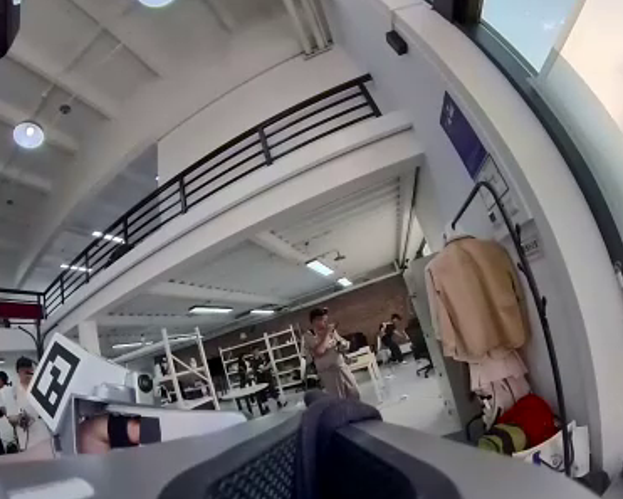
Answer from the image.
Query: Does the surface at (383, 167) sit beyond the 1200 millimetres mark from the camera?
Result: Yes.
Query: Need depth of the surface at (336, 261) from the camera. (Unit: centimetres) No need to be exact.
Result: 459
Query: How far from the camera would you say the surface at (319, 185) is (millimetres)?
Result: 2453
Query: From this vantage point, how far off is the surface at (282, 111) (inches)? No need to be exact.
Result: 120
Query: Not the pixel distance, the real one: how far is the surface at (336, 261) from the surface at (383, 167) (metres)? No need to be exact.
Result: 2.50
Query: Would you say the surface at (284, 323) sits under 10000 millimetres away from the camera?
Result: Yes.
